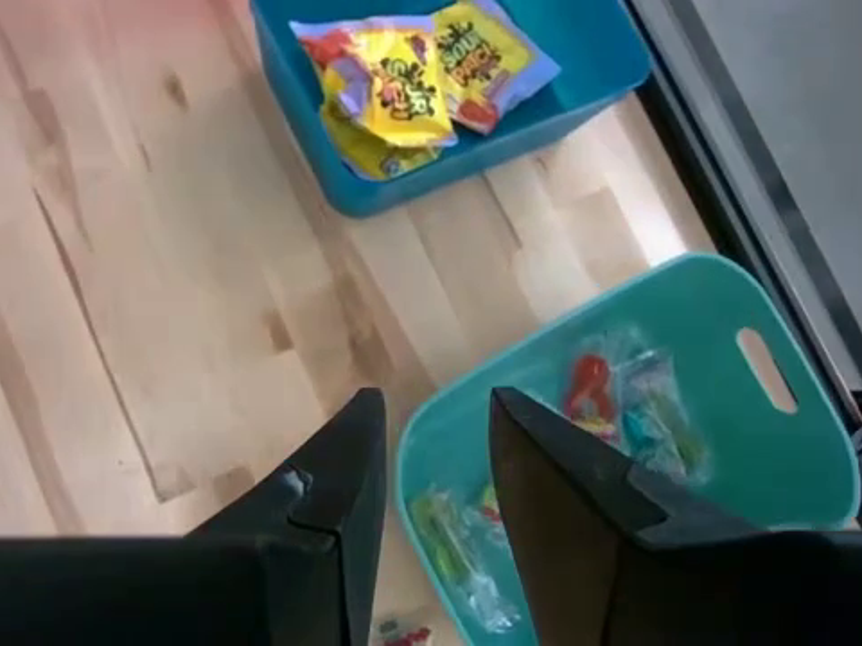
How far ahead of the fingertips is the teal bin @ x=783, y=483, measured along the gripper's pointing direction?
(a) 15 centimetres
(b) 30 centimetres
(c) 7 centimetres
a
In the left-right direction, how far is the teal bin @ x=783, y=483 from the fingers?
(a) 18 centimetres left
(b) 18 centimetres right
b
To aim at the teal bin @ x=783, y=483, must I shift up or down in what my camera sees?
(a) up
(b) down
b
